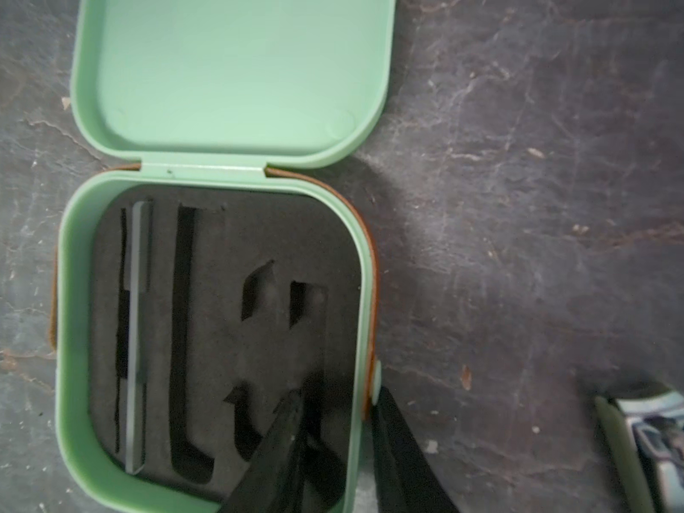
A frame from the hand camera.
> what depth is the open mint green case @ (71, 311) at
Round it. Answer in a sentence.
In this image, the depth of the open mint green case @ (71, 311) is roughly 10 centimeters.
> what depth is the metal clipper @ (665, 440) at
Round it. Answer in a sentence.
In this image, the depth of the metal clipper @ (665, 440) is roughly 7 centimeters.
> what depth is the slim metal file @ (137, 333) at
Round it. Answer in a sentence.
In this image, the depth of the slim metal file @ (137, 333) is roughly 10 centimeters.
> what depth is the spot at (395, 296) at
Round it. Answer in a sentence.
In this image, the depth of the spot at (395, 296) is roughly 10 centimeters.
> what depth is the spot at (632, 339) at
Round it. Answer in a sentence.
In this image, the depth of the spot at (632, 339) is roughly 9 centimeters.
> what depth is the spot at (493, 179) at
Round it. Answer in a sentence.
In this image, the depth of the spot at (493, 179) is roughly 9 centimeters.
